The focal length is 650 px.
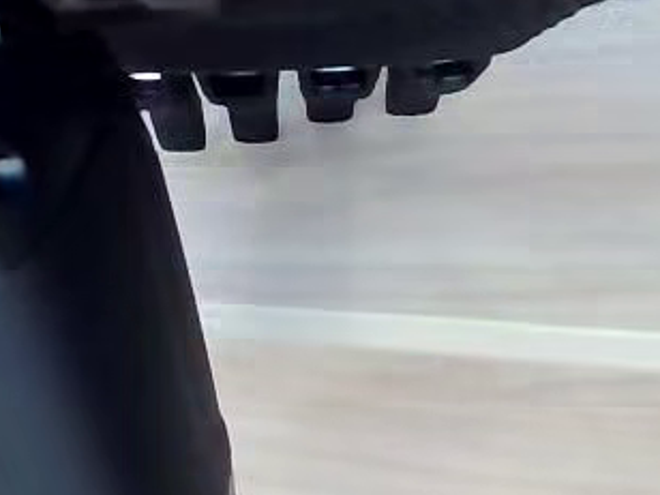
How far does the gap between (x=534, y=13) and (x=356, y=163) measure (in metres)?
0.128

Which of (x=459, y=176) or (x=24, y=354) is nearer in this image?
(x=24, y=354)

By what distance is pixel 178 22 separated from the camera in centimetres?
6.4

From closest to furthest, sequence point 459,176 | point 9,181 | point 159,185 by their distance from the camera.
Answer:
1. point 9,181
2. point 159,185
3. point 459,176

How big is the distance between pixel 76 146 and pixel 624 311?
0.134 m

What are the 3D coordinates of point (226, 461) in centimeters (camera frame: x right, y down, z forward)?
(-1.5, 3.0, 9.0)

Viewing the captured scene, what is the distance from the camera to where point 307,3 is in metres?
0.064

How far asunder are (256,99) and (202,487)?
83 millimetres

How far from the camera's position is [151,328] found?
6.3cm

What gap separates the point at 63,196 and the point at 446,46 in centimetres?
4.5

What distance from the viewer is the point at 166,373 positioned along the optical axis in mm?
65

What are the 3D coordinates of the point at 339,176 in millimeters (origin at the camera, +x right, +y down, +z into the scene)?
(3, -21, 192)

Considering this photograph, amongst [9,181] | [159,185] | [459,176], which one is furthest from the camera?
[459,176]

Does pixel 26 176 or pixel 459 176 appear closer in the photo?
pixel 26 176

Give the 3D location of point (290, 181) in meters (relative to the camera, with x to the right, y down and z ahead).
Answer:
(-0.012, -0.020, 0.195)

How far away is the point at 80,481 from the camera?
0.183 ft

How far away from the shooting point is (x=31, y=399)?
53mm

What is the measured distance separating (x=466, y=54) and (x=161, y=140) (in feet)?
0.226

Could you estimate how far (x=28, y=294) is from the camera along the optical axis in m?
0.051

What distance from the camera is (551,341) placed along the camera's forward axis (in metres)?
0.154

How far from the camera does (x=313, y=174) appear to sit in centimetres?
19.5

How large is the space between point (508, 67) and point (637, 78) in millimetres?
35
